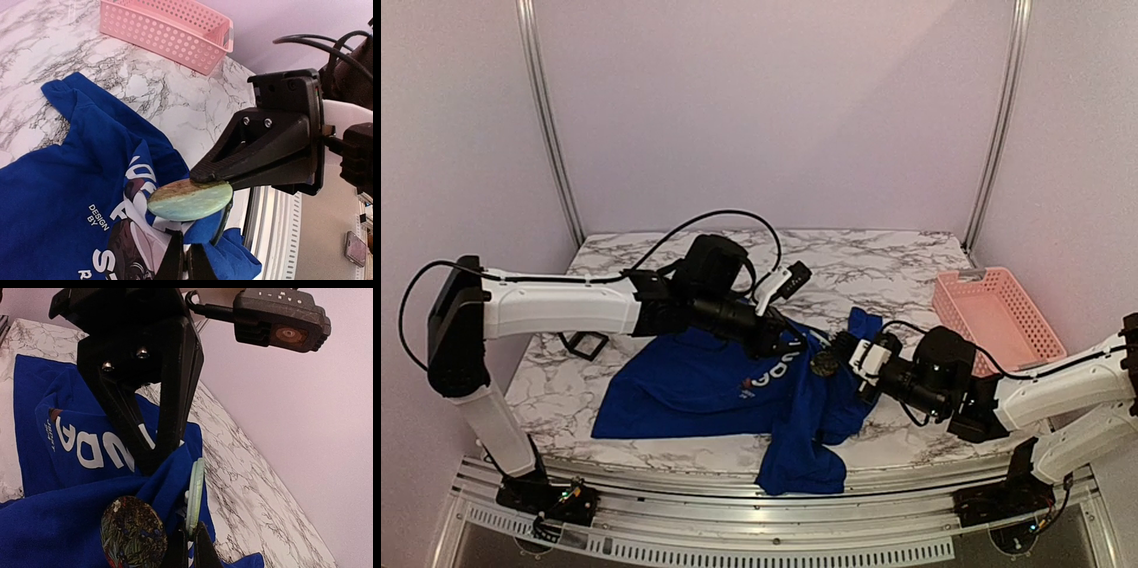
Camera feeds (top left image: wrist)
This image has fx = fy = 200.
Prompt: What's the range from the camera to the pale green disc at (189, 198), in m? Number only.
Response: 0.10

